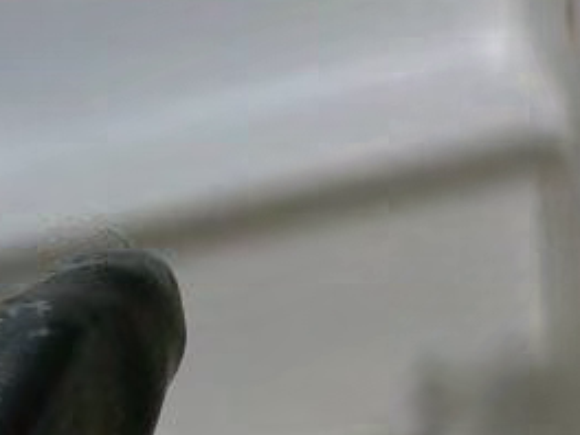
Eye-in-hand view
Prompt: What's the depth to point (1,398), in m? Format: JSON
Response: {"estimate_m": 0.068}

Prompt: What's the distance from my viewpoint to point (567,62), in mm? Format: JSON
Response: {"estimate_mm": 361}

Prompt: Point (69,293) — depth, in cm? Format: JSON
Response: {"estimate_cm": 8.5}

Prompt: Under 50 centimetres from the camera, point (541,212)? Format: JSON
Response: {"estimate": true}

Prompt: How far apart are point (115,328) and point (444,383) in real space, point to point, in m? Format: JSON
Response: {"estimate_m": 0.436}

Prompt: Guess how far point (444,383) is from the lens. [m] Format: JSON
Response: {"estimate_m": 0.500}

